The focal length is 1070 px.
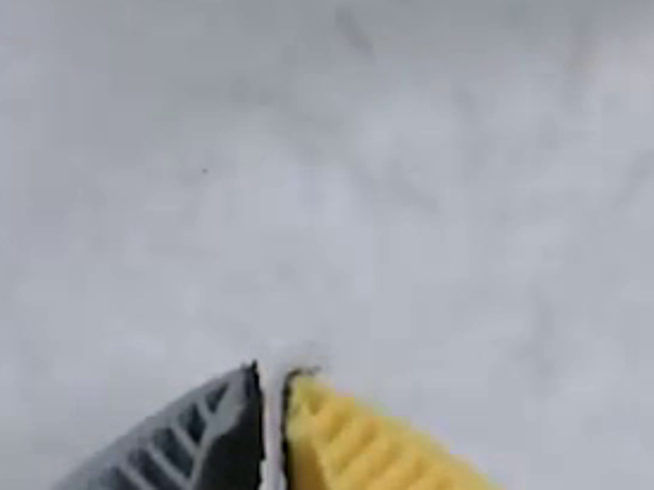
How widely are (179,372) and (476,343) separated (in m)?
0.05

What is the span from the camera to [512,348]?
17.3cm

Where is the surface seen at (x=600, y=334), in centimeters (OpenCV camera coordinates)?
(4.3, 1.4, 17.1)

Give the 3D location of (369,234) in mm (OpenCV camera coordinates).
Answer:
(7, -2, 185)

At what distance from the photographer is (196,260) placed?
189 mm

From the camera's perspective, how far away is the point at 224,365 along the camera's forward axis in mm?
181

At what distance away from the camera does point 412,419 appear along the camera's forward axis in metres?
0.17

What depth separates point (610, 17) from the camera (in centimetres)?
19.3

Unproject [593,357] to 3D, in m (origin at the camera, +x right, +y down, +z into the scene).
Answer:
(0.042, 0.018, 0.170)

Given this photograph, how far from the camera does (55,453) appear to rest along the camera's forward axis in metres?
0.18

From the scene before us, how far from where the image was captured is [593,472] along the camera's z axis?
6.41 inches

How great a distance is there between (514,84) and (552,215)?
0.03m

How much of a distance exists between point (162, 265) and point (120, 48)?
0.162ft

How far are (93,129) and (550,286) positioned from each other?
0.299 feet

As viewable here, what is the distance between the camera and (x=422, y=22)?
0.20 m

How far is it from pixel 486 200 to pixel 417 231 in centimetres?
1.3

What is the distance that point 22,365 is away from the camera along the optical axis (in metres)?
0.19
